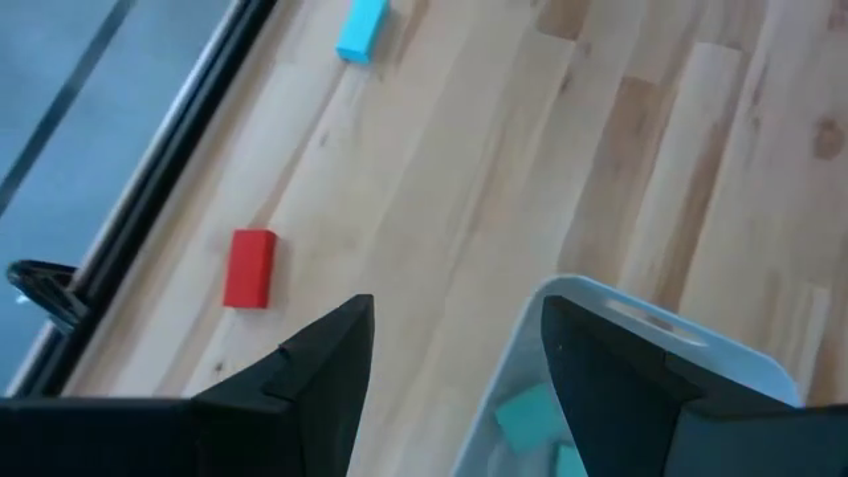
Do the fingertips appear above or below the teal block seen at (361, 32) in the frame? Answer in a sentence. The fingertips appear below the teal block seen at (361, 32) in the frame.
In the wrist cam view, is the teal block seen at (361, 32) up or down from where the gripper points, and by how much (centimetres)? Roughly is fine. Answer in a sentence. Jog 10 cm up.
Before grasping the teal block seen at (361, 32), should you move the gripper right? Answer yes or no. no
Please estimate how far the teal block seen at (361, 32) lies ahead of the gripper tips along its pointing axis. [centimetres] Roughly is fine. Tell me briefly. Something like 31 cm.
